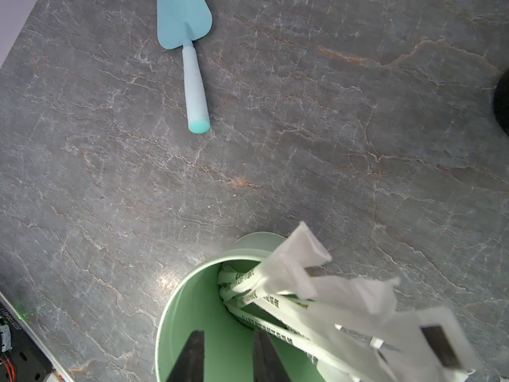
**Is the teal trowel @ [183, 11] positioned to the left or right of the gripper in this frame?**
Left

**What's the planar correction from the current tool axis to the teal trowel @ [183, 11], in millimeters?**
55 millimeters left, then 153 millimeters up

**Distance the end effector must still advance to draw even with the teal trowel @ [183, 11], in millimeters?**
311 millimeters

